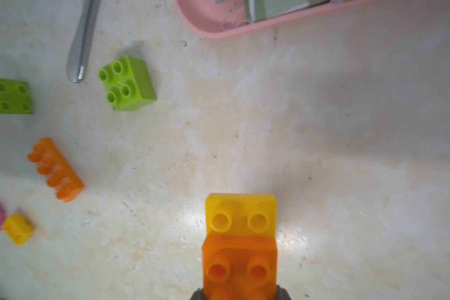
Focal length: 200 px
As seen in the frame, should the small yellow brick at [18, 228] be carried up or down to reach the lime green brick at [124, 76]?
up
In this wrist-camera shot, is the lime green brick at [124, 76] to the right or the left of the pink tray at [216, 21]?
left
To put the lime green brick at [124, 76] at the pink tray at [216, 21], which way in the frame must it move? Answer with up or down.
up
